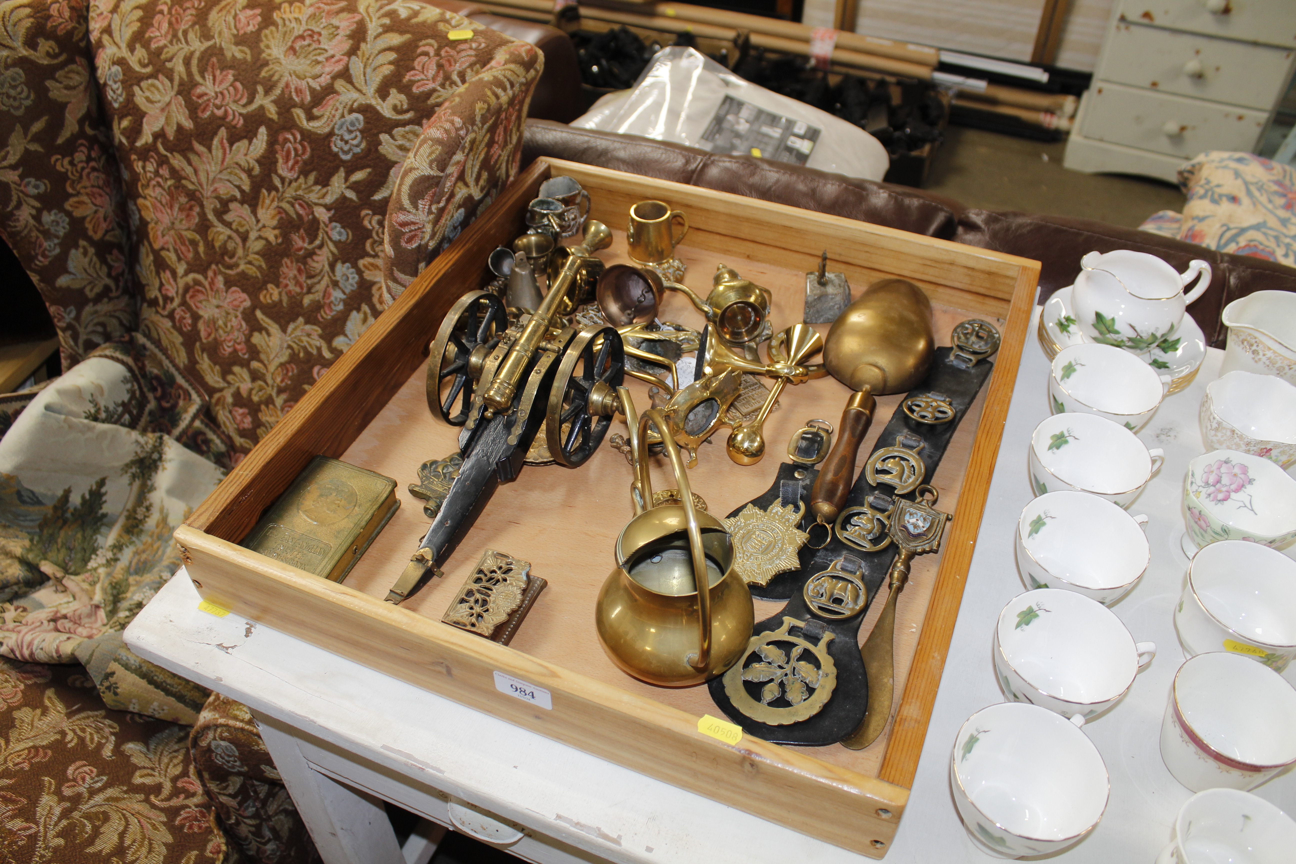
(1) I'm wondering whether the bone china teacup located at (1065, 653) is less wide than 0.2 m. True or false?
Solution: true
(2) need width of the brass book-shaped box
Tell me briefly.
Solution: The real-world width of the brass book-shaped box is close to 0.072 m.
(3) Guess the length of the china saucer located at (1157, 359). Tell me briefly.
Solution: The physical length of the china saucer located at (1157, 359) comes to roughly 0.129 m.
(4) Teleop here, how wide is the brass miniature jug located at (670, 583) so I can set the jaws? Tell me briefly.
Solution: To fit around the brass miniature jug located at (670, 583), the fingers should spread 0.082 m.
